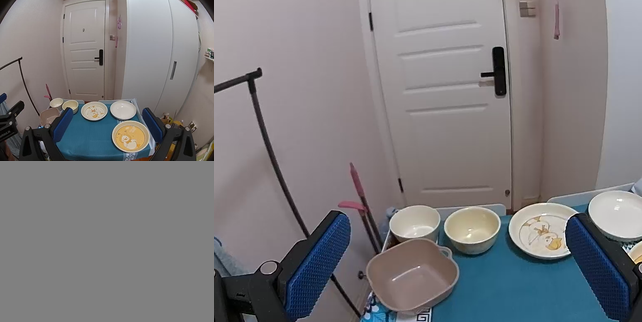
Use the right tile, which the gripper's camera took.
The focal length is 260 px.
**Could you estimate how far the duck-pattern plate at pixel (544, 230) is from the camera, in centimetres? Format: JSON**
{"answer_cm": 57.7}

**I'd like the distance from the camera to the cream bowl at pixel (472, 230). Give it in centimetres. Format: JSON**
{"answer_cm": 58.7}

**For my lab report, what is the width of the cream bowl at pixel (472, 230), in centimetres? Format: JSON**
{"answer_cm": 13.0}

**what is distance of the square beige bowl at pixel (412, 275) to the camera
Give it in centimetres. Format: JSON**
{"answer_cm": 48.9}

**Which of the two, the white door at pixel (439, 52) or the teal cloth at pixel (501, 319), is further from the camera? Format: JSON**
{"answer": "white door"}

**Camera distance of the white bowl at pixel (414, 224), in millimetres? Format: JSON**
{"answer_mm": 608}

